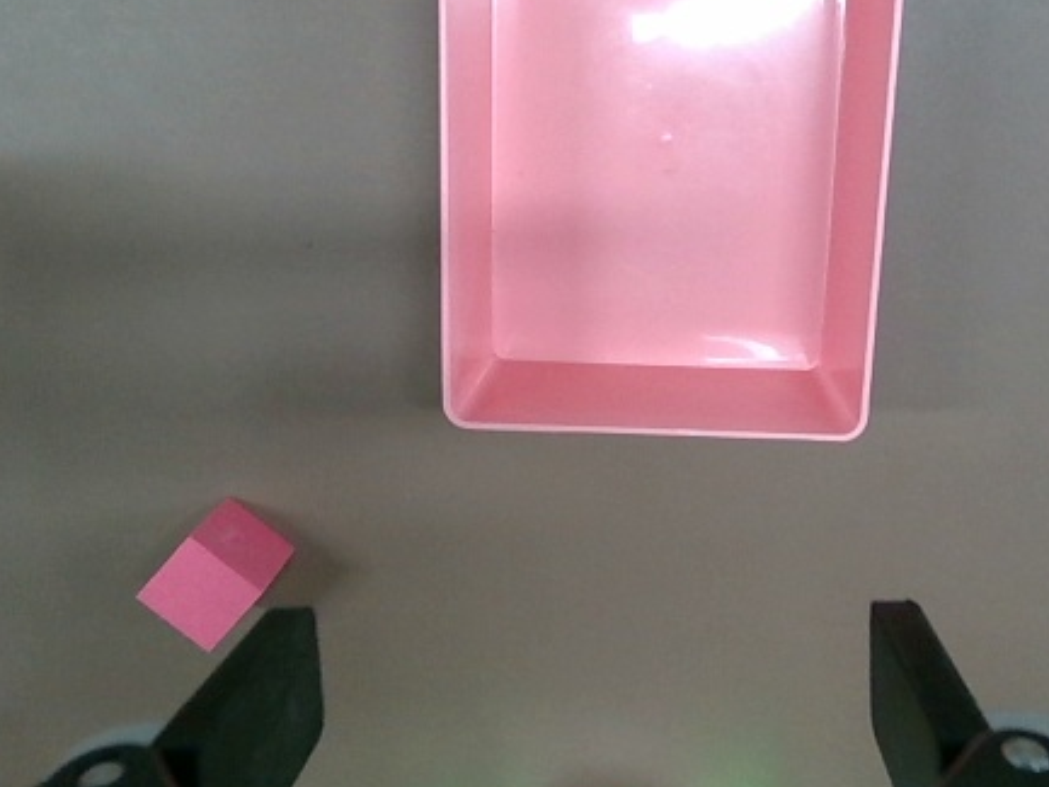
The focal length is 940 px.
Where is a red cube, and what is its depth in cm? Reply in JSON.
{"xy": [216, 575], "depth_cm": 60.0}
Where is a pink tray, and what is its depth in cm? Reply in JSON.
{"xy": [875, 151], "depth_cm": 51.6}
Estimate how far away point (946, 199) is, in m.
0.604
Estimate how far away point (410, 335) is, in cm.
62.8
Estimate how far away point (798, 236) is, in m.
0.609
